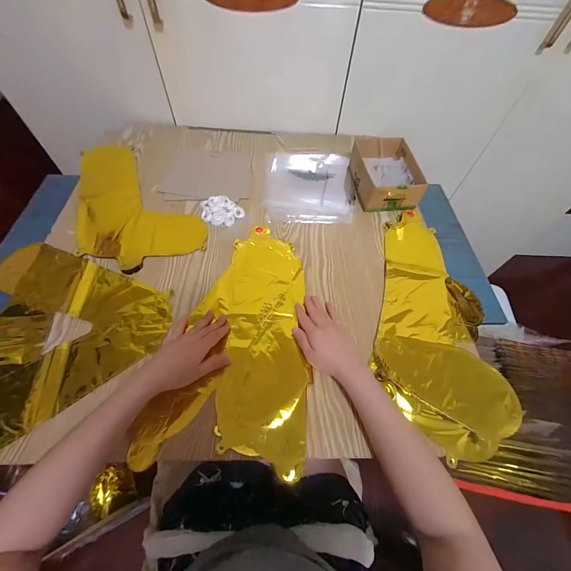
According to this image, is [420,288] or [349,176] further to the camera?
[349,176]

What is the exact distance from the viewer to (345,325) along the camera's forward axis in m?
0.477

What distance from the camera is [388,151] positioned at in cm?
68.4

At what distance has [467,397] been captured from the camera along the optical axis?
41.7 cm

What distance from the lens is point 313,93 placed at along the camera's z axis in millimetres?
714

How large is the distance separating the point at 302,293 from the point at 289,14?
1.996 ft

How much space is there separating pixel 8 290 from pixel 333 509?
701 millimetres

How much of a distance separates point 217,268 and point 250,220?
0.138 metres

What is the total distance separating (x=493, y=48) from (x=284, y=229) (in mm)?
723

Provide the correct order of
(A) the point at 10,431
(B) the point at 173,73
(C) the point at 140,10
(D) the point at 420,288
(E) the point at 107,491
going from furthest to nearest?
(E) the point at 107,491 → (B) the point at 173,73 → (C) the point at 140,10 → (D) the point at 420,288 → (A) the point at 10,431

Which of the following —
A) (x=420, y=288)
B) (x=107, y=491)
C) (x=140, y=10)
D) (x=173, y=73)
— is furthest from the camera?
(x=107, y=491)

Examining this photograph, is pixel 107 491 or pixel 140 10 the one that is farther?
pixel 107 491

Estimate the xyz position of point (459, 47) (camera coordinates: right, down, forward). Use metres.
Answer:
(0.470, -0.643, 0.738)

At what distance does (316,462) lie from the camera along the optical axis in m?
0.527

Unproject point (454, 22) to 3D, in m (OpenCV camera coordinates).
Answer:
(0.376, -0.584, 0.607)

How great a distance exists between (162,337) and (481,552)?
471 millimetres

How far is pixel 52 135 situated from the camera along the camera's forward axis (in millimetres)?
868

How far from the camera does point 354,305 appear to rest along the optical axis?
500 mm

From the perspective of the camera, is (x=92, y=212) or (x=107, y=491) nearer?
(x=92, y=212)

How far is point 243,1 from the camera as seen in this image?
571 millimetres

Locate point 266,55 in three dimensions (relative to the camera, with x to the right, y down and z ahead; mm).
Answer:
(-44, -545, 646)

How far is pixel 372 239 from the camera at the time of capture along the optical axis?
0.583m

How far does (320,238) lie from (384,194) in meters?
0.170
